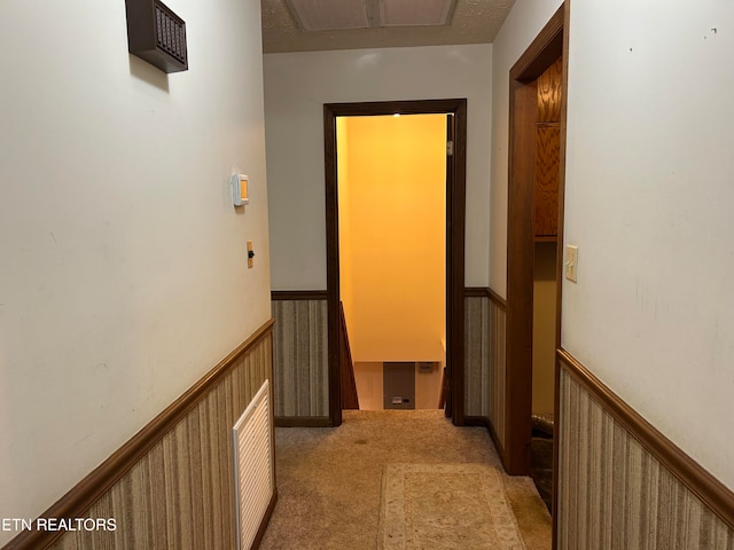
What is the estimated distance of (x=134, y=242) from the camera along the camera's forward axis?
113 centimetres

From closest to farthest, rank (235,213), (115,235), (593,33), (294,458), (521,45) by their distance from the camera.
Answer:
(115,235) → (593,33) → (235,213) → (521,45) → (294,458)

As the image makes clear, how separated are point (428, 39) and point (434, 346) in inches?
127

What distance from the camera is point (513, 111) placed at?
253 centimetres

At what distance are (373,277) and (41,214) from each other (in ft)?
14.4

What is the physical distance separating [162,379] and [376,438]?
83.4 inches

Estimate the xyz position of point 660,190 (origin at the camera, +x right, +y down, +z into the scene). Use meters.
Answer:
(0.63, -0.18, 1.10)

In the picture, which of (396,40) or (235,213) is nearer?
(235,213)

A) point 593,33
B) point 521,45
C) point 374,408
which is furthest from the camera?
point 374,408

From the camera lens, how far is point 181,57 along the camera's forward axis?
1271 mm

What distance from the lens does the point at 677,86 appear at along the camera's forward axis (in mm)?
1026

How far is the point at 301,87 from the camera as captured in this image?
10.2 feet

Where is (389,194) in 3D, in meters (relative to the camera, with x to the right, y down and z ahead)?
(0.22, -0.80, 5.05)

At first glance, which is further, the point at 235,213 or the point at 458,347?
the point at 458,347

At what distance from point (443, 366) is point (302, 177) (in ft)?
10.3

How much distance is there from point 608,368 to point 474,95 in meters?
2.16

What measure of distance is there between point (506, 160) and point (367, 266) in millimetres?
2637

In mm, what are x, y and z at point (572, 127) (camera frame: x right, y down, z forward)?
(663, -475, 1651)

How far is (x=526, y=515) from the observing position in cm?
235

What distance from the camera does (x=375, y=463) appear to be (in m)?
2.85

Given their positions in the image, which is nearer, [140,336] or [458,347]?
[140,336]

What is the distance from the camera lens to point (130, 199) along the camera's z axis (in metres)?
1.12

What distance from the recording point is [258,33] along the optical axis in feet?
7.07
